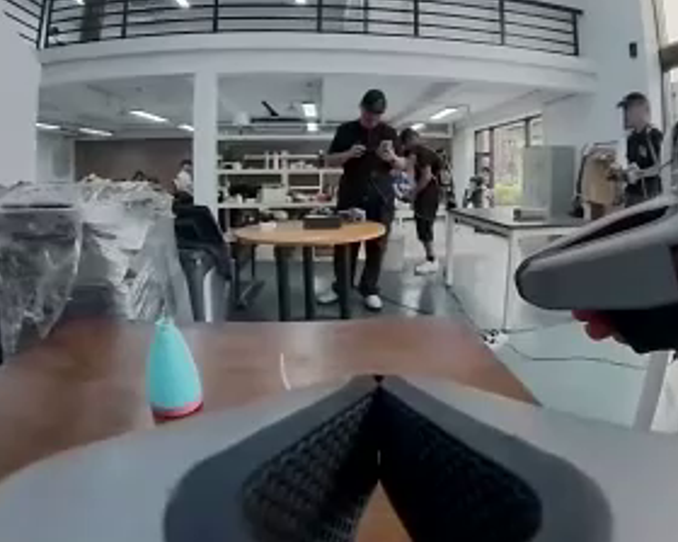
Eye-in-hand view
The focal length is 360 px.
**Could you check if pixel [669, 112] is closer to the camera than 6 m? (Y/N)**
Y.

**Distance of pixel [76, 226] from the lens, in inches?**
37.0 in.

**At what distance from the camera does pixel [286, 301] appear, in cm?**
228.0 cm.

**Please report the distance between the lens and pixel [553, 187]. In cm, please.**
461.5 cm.

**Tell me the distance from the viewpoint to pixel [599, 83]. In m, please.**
3.755 m.

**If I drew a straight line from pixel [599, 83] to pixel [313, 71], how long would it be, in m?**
3.839 m.

